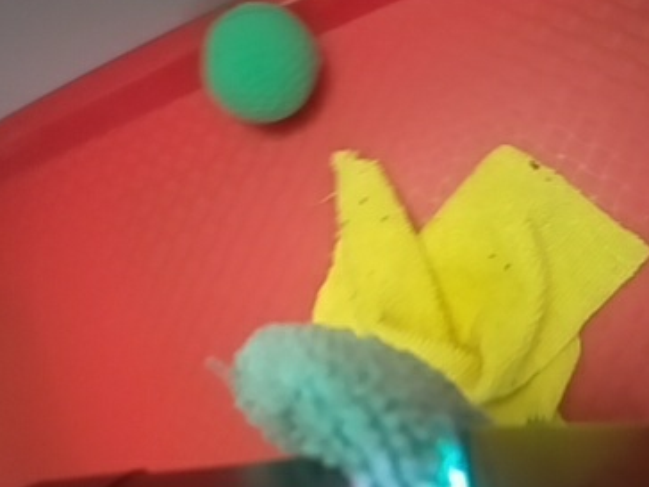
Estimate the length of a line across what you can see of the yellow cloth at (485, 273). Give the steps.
Physical size ≈ 9.7 cm
Edge pixels: (338, 192), (581, 327)
Size in pixels = √((581 - 338)² + (327 - 192)²) = 278 px
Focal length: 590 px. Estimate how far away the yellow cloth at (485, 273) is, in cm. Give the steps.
Distance = focal length · physical size / size in pixels = 590 · 9.7 / 278 = 20.6 cm
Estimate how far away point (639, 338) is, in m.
0.202
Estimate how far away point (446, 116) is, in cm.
21.7
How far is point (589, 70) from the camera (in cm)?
20.6
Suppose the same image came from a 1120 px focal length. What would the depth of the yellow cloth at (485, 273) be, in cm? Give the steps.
Distance = focal length · physical size / size in pixels = 1120 · 9.7 / 278 = 39.1 cm
